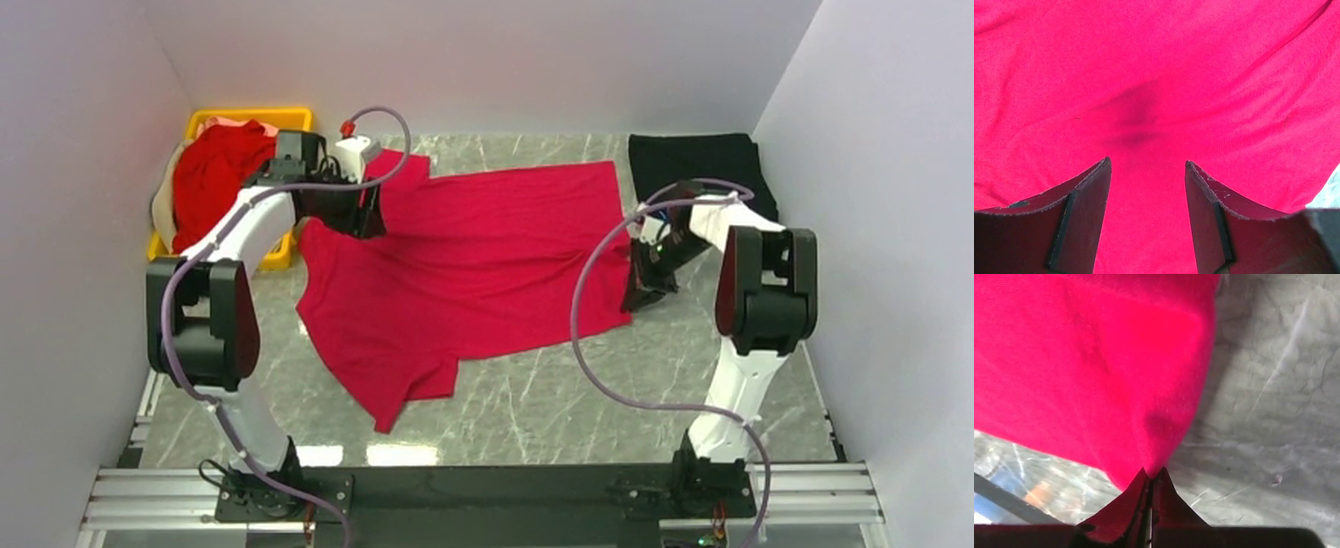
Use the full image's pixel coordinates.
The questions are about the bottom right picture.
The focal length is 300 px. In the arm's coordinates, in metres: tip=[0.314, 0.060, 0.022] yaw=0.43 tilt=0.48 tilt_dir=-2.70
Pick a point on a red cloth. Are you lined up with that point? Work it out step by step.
Red cloth: at (1083, 355)
Going straight down, the gripper lands at: (1163, 458)
Gap right in the image ≈ -0.034 m
Gap up in the image ≈ 0.055 m
Image right, in the arm's axes = (cos(yaw), sin(yaw)) = (cos(0.43), sin(0.43)) = (0.909, 0.417)
Image up, in the arm's axes = (-sin(yaw), cos(yaw)) = (-0.417, 0.909)
Move = gap right · image right + gap up · image up = -0.034 · (0.909, 0.417) + 0.055 · (-0.417, 0.909) = (-0.054, 0.036) m
New position = tip + move = (0.314, 0.060) + (-0.054, 0.036) = (0.260, 0.096) m
Distance to move = √((-0.054)² + 0.036²) = 0.065 m
Lined up (within 0.02 m)? 0.065 ≥ 0.02, so no
